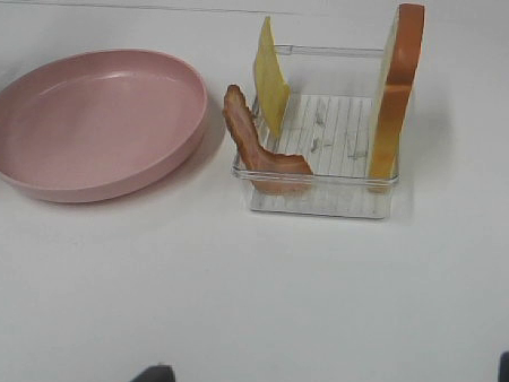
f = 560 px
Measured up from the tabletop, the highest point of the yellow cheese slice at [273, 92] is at 0.069 m.
